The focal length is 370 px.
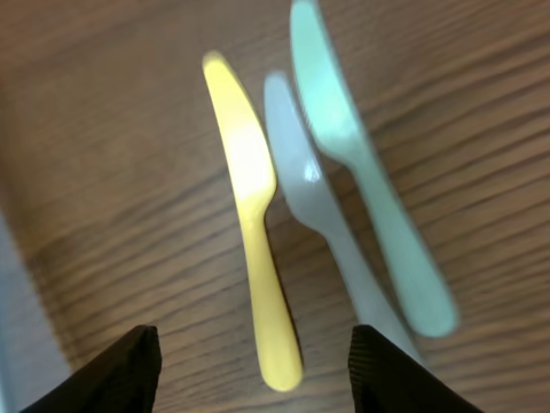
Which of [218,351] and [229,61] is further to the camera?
[218,351]

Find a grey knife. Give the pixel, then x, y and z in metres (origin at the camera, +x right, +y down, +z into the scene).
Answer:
(325, 230), at (0.025, 0.012, 0.190)

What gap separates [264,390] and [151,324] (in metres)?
0.073

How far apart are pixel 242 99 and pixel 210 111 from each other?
0.70 inches

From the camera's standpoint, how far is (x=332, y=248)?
0.191 meters

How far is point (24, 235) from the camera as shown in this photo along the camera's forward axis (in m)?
0.205

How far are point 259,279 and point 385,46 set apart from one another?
129mm

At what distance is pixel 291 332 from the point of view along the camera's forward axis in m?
0.198

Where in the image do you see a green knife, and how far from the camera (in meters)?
(367, 196), 0.185 meters

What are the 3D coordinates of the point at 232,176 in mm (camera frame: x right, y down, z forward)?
(-22, -15, 187)

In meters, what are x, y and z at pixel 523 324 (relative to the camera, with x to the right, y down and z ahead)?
(0.120, 0.057, 0.189)

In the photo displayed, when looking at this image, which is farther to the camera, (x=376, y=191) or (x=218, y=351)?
(x=218, y=351)

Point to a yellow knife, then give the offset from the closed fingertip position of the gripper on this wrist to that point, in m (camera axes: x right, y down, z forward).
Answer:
(250, 207), offset (-0.006, -0.034, 0.095)

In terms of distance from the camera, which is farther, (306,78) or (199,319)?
(199,319)

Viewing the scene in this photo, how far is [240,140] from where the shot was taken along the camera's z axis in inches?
7.26

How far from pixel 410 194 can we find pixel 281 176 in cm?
6.3

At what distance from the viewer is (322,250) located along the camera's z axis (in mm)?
192

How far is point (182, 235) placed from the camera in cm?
19.7

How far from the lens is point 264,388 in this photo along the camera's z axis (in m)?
0.206

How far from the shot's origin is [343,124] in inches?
7.11
